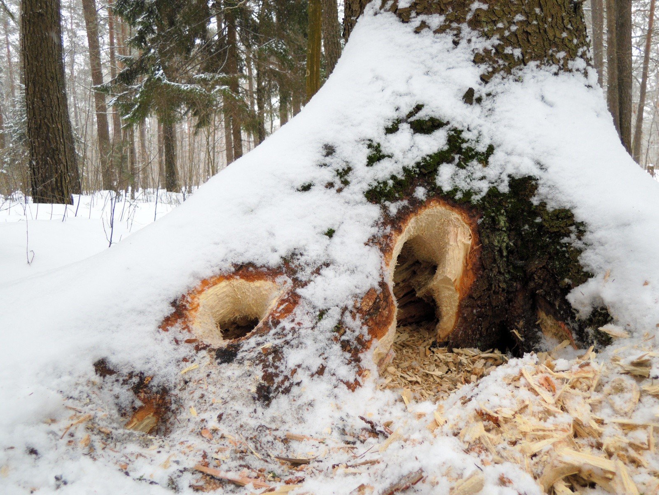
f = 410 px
<question>Tell me the distance from the viewpoint to the splintered wood piece near column 232, row 477.
A. 254 mm
B. 496 mm
C. 130 mm</question>
<answer>B.</answer>
<question>How far into the scene is the spot at pixel column 532, row 399, counting from the camera?
A. 110 mm
B. 318 mm
C. 187 mm
D. 539 mm</question>
<answer>D.</answer>
<question>How far does the splintered wood piece near column 232, row 477 sit from the spot at pixel column 194, row 282?
A. 280 mm
B. 391 mm
C. 548 mm</question>
<answer>A.</answer>
<question>Where along the depth axis is the spot at pixel column 194, row 282, counting from the camera?
A. 333 mm
B. 636 mm</question>
<answer>B.</answer>
